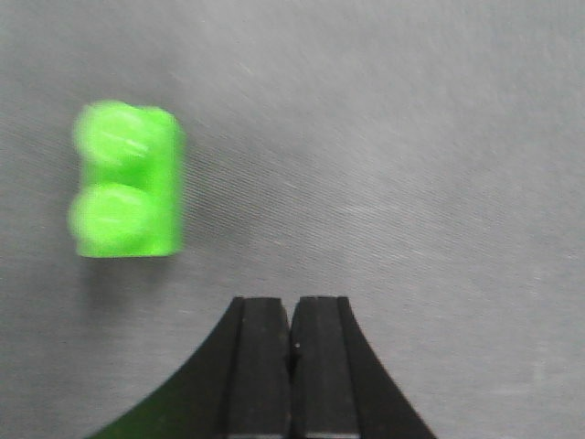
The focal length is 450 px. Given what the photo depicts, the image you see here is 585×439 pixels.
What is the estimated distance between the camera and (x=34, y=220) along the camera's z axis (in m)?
0.225

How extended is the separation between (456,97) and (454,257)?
0.082 m

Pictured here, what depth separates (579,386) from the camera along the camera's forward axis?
0.230 meters

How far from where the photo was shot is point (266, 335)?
3.65 inches

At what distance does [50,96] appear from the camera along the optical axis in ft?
0.738

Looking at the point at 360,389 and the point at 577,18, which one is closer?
the point at 360,389

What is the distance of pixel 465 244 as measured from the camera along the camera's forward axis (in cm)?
23.1

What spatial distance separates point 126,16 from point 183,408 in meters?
0.212

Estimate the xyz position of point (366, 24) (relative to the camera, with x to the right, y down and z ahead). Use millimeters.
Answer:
(44, -89, 233)

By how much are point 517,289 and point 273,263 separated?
0.410 feet

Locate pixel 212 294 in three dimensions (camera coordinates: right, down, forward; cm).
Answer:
(-3.4, 4.8, 22.6)

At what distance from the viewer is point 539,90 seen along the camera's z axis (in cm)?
23.5

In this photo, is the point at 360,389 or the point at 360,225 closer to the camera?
the point at 360,389

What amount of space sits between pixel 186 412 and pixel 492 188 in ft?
0.681

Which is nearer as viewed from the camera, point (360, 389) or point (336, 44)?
point (360, 389)

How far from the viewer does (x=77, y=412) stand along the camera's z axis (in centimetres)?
22.1

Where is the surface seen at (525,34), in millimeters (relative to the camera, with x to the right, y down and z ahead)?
(127, -85, 236)

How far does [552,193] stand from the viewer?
23.3cm

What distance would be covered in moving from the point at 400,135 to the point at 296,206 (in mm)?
65

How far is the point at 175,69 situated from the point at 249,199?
0.076 m

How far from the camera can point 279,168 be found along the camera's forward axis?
23.1 centimetres
